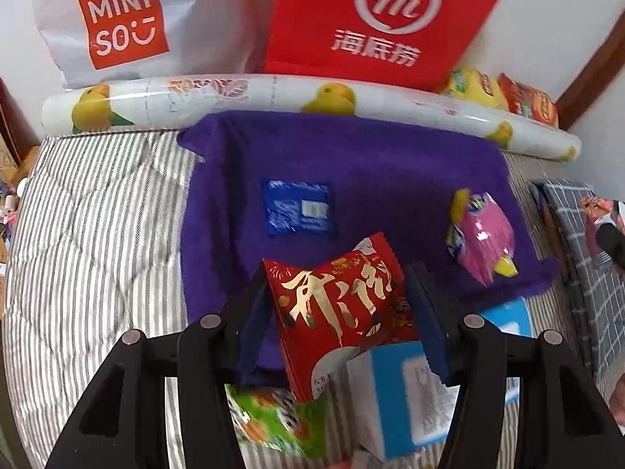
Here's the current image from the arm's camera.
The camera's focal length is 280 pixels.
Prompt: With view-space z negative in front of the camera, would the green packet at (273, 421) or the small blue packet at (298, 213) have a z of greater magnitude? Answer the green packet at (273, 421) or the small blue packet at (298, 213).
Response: the small blue packet

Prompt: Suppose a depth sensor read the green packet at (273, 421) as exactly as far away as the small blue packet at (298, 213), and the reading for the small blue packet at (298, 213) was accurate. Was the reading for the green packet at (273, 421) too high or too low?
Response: too high

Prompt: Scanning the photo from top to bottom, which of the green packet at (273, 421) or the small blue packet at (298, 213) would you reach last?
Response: the green packet

